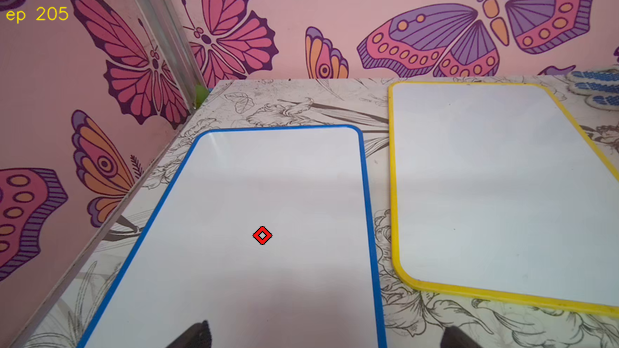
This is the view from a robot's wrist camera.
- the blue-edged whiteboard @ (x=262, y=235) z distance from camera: 8.3 inches
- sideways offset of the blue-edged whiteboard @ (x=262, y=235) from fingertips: 2.2 inches left
